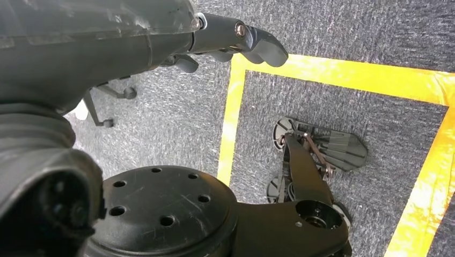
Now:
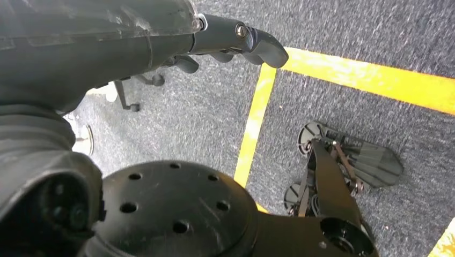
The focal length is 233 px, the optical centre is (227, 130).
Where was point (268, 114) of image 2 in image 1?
[242, 115]
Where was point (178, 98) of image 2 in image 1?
[152, 109]
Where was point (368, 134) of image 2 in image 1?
[335, 123]
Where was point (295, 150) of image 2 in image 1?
[272, 146]
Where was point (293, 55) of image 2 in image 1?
hidden
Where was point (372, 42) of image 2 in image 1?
[327, 39]
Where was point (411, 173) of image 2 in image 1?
[375, 153]
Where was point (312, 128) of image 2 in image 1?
[284, 124]
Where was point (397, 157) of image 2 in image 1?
[361, 140]
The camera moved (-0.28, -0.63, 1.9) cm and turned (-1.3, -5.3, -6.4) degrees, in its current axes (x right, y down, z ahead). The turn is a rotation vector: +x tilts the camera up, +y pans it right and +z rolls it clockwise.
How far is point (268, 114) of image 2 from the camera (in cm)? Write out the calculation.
Same point in image 1: (242, 115)
Lens distortion: small
Corrected for the turn = (242, 115) rotated by (1.3, 5.3, 6.4) degrees = (266, 113)
Disparity in x = 266 - 268 = -2 px, too small to triangulate
Estimated depth ≈ 68.7 cm
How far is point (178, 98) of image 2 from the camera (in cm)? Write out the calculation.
Same point in image 1: (152, 109)
Lens distortion: small
Corrected for the turn = (152, 109) rotated by (1.3, 5.3, 6.4) degrees = (178, 97)
Disparity in y = 97 - 98 = -1 px, too small to triangulate
Estimated depth ≈ 104.0 cm
